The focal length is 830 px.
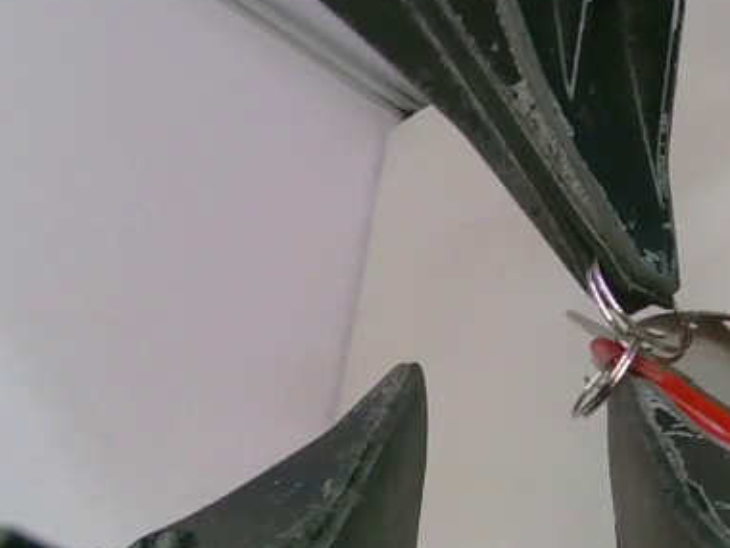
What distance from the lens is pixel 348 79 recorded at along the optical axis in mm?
1120

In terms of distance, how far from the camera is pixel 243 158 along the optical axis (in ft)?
3.227

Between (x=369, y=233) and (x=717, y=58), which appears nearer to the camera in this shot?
(x=717, y=58)

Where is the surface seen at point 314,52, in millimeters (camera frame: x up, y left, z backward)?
(282, 60, -1090)

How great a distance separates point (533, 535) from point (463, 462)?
115mm

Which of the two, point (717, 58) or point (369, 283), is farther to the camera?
point (369, 283)

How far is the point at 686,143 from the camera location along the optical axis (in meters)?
0.666

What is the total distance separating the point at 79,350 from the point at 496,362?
38.1cm

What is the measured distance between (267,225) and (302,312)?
106mm

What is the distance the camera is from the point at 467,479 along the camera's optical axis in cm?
72.0

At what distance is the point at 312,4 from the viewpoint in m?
1.045

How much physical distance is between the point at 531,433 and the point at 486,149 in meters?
0.568

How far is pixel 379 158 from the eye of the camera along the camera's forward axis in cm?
111.6

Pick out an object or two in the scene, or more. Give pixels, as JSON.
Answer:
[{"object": "red key", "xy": [694, 412]}]

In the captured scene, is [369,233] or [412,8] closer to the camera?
[412,8]

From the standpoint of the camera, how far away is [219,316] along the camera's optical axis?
2.989 ft

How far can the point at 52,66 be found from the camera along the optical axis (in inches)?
34.67

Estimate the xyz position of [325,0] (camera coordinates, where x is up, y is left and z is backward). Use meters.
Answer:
(0.049, 0.006, -0.154)
